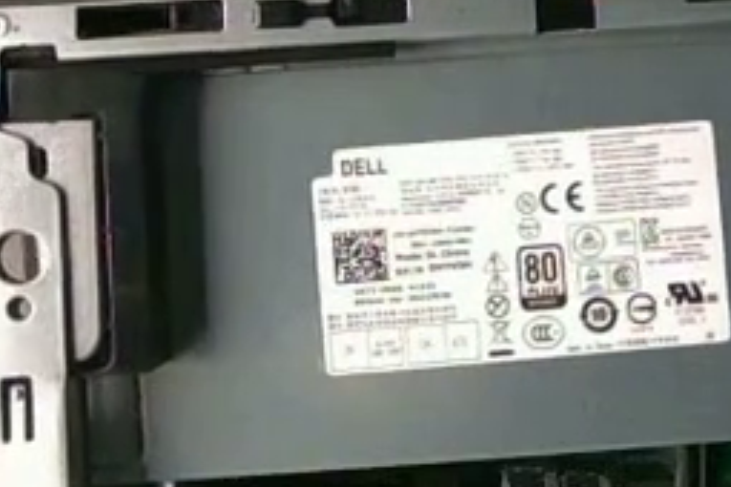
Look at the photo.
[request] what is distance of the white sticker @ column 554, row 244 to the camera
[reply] 0.215 m.
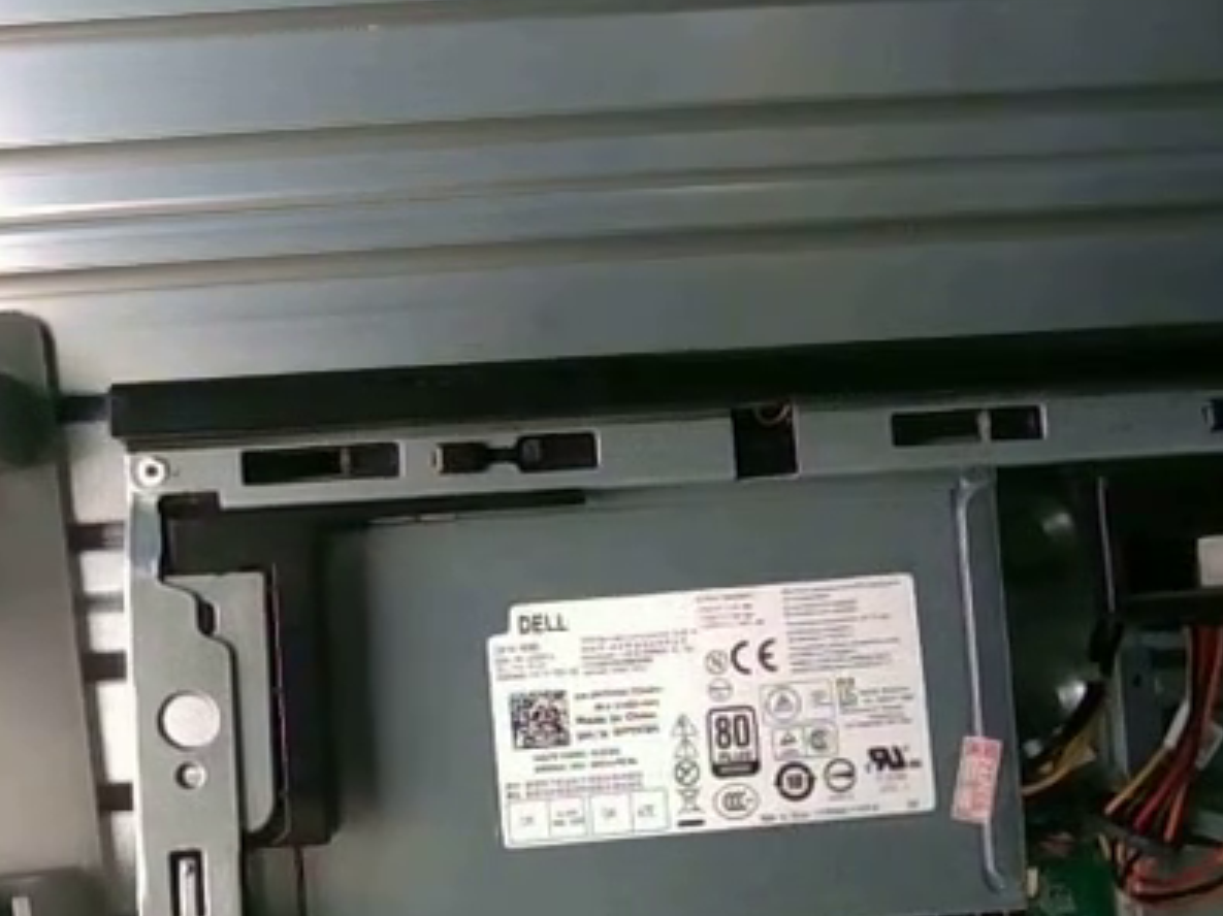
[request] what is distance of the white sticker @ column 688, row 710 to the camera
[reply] 0.216 m.
